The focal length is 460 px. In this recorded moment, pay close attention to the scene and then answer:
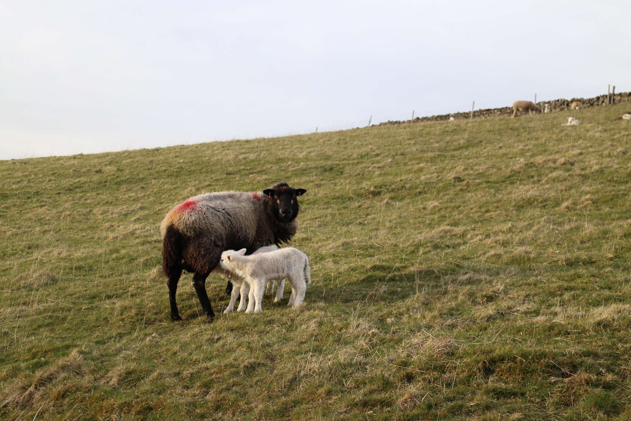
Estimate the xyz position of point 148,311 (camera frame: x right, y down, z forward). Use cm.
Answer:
(-350, 212, 962)

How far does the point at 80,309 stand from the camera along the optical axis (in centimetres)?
1002

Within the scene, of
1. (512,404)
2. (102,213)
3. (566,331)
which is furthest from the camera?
(102,213)

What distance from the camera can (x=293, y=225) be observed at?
38.2 feet

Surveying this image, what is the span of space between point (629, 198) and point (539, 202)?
2.82 meters

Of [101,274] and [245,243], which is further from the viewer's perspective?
[101,274]

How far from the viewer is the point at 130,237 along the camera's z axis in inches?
631

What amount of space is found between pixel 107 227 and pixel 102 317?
29.9 feet

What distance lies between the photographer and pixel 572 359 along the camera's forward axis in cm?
573

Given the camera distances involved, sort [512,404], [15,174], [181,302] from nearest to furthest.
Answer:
[512,404]
[181,302]
[15,174]

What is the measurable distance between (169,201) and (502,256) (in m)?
14.9

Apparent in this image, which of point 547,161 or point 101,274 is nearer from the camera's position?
point 101,274

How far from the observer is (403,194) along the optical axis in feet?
63.6

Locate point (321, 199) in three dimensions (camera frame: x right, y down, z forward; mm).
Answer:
(266, -455, 19672)

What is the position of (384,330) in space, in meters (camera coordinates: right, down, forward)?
(1.09, 1.91, 7.28)

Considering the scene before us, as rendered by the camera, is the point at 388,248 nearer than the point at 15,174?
Yes

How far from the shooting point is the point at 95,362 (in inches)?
287

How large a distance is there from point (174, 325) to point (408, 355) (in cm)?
482

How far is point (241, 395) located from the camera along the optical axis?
19.4 ft

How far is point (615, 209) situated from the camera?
14.6 meters

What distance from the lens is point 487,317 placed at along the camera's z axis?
7.45 metres

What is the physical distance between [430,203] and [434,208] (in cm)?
54

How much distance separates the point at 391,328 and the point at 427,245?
6.07m
